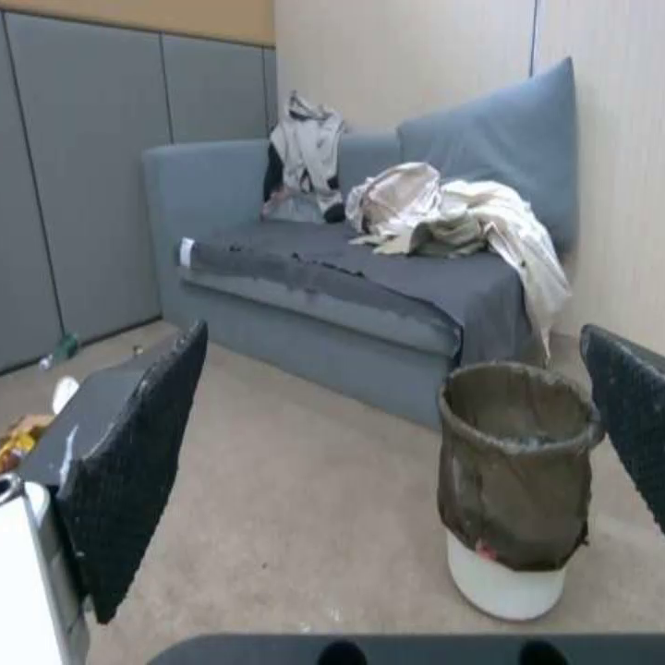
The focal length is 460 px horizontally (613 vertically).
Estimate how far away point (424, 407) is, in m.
1.208
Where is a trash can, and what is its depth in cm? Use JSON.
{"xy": [519, 426], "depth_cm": 85.9}
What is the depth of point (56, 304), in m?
1.753
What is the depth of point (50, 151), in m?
1.655
